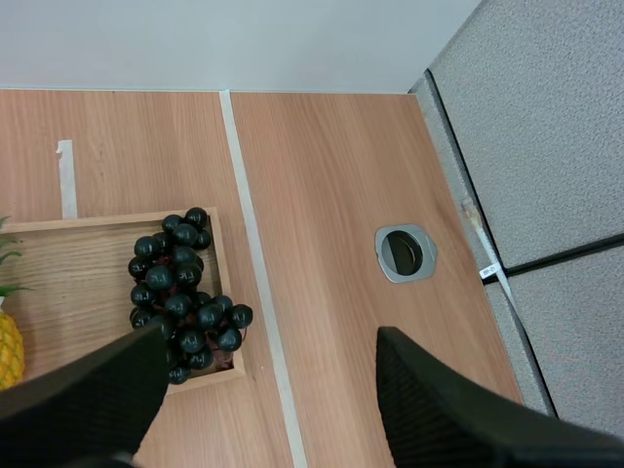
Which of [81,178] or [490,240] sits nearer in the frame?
[81,178]

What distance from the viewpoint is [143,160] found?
389 mm

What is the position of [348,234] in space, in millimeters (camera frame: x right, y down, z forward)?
(39, -4, 436)

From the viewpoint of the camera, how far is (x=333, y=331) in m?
0.393

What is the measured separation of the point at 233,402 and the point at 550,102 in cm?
40.6

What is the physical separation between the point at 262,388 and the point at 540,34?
422 millimetres

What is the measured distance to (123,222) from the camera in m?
0.341

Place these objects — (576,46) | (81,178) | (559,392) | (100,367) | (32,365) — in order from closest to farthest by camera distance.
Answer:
(100,367) < (32,365) < (576,46) < (81,178) < (559,392)

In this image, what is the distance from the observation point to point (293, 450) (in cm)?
34.4

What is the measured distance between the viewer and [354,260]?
1.404 feet

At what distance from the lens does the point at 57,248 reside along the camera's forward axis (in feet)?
1.082

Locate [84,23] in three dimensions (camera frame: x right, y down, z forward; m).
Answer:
(-0.197, -0.183, 0.320)

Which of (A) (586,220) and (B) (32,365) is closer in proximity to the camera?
(B) (32,365)

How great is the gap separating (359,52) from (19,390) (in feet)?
1.472

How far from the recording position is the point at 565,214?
1.176ft

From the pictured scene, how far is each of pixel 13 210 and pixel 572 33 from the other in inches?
20.38

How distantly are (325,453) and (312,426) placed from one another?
2.7 centimetres

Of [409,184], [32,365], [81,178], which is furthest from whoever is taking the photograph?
[409,184]

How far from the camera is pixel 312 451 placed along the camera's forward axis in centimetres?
34.9

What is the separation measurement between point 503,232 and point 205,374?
0.351m

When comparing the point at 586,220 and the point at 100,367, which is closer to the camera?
the point at 100,367

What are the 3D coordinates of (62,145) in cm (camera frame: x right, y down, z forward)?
(-24.7, -9.1, 36.8)

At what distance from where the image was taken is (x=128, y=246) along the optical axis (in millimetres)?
349
